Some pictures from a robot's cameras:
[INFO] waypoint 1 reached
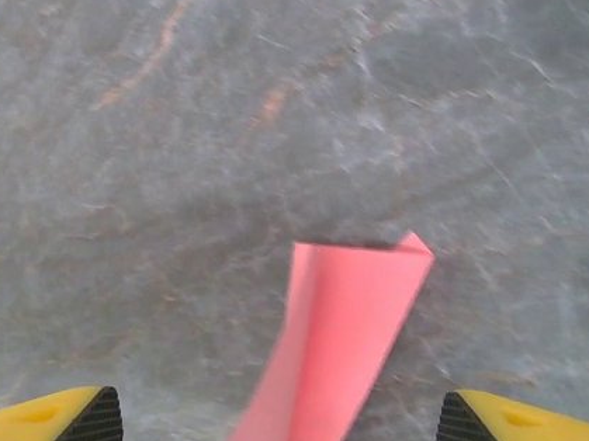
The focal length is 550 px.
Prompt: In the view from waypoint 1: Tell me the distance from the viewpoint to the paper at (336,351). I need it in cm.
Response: 28.3 cm

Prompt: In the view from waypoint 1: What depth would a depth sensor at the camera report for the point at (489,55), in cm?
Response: 23.9 cm

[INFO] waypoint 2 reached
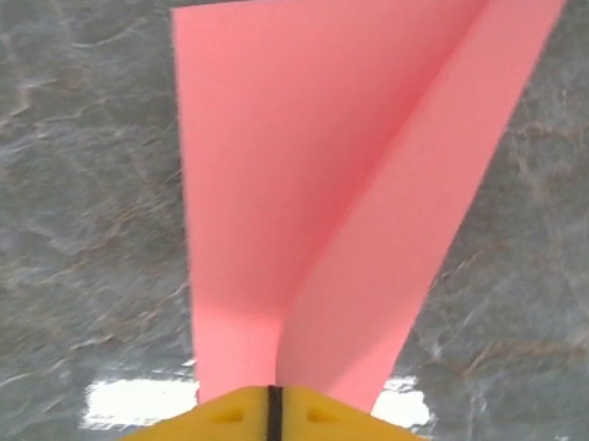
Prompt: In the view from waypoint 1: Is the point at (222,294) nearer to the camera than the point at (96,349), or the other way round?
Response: The point at (222,294)

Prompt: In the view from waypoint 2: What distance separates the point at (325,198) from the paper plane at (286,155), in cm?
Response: 1.4 cm

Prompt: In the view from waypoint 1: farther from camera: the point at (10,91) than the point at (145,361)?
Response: Yes

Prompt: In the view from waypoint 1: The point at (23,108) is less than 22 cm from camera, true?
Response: No

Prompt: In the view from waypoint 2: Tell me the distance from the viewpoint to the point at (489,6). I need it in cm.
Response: 12.4 cm

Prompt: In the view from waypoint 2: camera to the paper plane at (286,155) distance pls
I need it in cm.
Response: 13.0 cm

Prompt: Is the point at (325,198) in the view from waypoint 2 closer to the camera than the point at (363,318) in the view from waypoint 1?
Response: Yes

